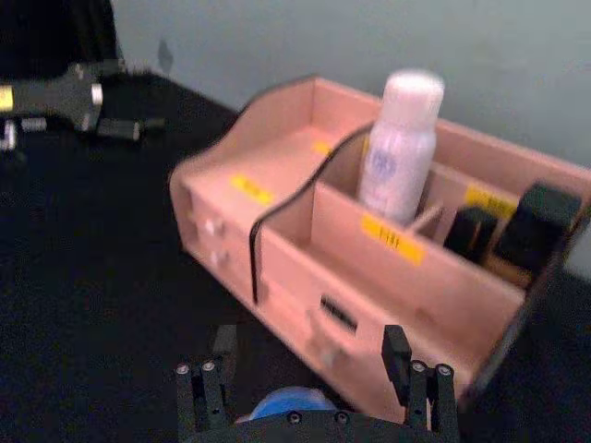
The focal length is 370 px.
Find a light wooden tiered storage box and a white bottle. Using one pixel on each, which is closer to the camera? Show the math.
Light wooden tiered storage box: at (270, 216), depth ≈ 26.7 cm
White bottle: at (399, 157), depth ≈ 23.3 cm
Depths: 23.3 < 26.7
Closer to the camera: white bottle
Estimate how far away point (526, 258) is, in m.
0.211
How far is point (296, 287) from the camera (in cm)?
26.0
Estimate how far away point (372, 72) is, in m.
0.438
